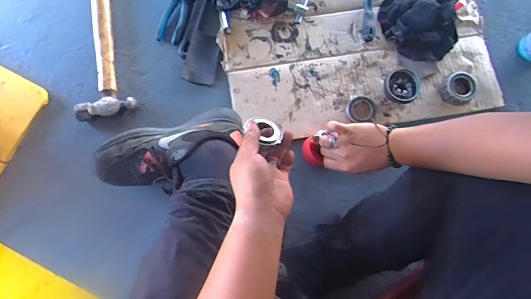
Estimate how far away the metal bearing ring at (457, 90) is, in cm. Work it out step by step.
Edges: (438, 89), (476, 89)
True size ~ 7.8 cm
Size in the image = 476 - 438 = 38 px
Focal length ~ 330 px
Depth = focal length * true size / size in the image = 330 * 7.8 / 38 = 67.7 cm
